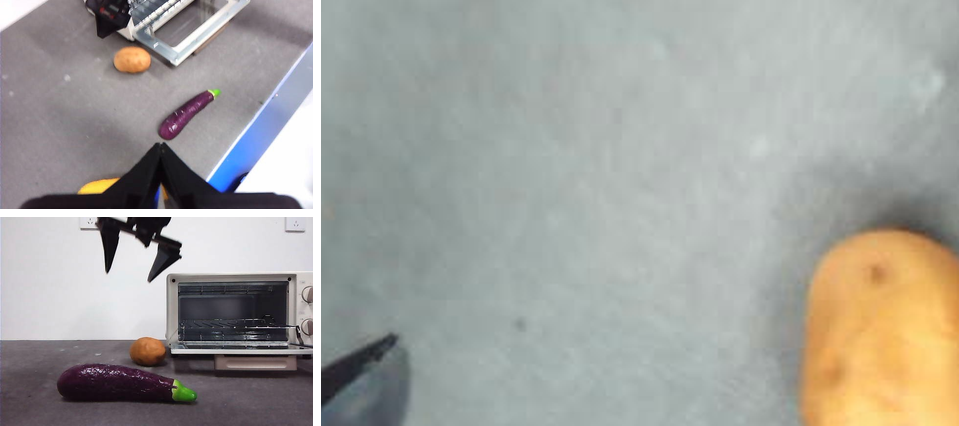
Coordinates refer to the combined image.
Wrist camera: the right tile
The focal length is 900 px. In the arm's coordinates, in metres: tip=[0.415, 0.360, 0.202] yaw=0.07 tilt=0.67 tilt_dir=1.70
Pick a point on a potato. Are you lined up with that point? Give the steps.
Potato: at (904, 386)
Where the gripper would land if lowered vertically: (751, 416)
Gap right in the picture ≈ 0.044 m
Gap up in the picture ≈ 0.006 m
Picture right, in the arm's axes = (cos(yaw), sin(yaw)) = (cos(0.07), sin(0.07)) = (0.998, 0.070)
Picture up, in the arm's axes = (-sin(yaw), cos(yaw)) = (-0.070, 0.998)
Move = gap right * picture right + gap up * picture up = 0.044 * (0.998, 0.070) + 0.006 * (-0.070, 0.998) = (0.043, 0.009) m
Target = tip + move = (0.415, 0.360) + (0.043, 0.009) = (0.458, 0.369) m
Distance to move = sqrt(0.043^2 + 0.009^2) = 0.044 m
Lined up (within 0.02 m)? 0.044 >= 0.02, so no
